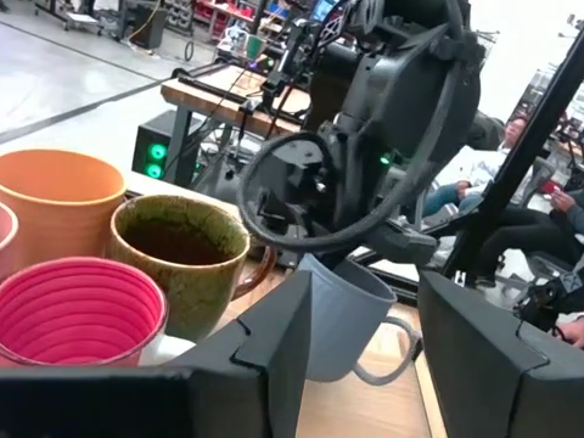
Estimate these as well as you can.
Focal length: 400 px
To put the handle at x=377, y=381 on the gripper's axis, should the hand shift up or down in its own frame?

down

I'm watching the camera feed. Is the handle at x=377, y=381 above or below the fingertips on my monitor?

below

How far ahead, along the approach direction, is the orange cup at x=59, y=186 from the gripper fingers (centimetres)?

20.4 centimetres

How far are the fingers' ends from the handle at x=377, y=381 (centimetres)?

29.9 centimetres

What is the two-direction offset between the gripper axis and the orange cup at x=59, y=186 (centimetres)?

23.2 centimetres to the left and 2.4 centimetres down

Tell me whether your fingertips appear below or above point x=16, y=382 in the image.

above

